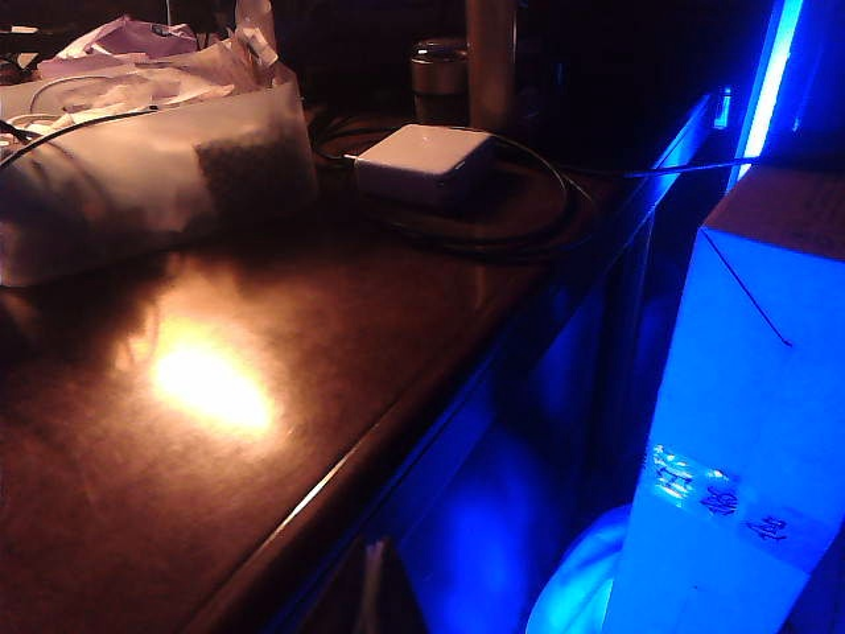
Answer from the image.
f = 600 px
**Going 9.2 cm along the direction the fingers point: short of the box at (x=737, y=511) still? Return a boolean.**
True

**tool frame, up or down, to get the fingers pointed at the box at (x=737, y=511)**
For pointing at the box at (x=737, y=511), the required vertical shift in the gripper's frame is down.

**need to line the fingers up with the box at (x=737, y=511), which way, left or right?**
With the gripper as reference, the box at (x=737, y=511) sits to the right.

